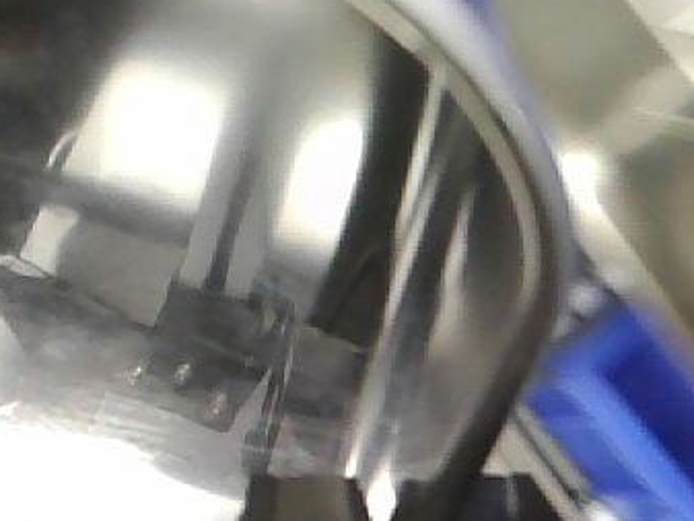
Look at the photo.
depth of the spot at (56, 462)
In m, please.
0.191 m
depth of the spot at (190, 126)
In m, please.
0.153 m
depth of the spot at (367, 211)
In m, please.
0.150 m
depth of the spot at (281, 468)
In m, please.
0.179 m
